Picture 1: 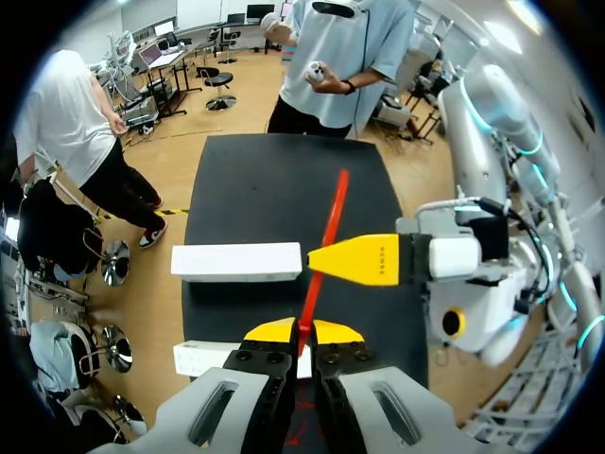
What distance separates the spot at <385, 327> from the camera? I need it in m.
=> 0.483m
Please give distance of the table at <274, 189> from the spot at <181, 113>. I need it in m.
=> 2.175m
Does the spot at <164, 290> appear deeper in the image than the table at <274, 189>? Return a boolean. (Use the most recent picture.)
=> True
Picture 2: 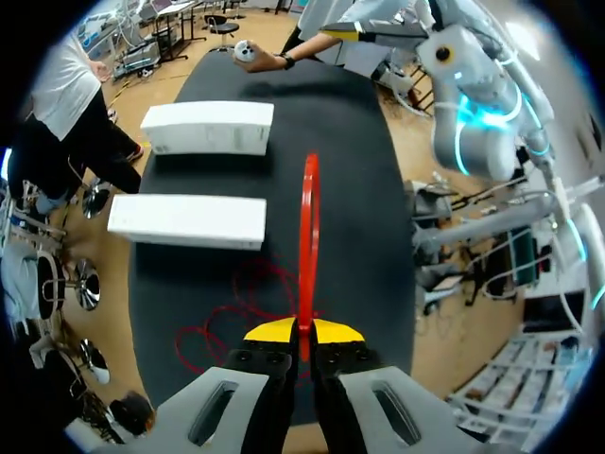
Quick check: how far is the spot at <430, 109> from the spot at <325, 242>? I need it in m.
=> 3.163m
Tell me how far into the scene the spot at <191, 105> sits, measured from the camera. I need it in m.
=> 0.288m
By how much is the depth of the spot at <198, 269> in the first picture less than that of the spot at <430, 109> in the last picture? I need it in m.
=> 1.812m
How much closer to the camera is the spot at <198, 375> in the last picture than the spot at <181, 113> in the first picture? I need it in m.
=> 1.412m
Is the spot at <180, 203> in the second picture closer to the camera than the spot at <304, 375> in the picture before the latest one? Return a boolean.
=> True
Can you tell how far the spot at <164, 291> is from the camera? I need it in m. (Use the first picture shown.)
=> 1.050m
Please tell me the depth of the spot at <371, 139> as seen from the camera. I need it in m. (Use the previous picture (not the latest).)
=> 1.981m
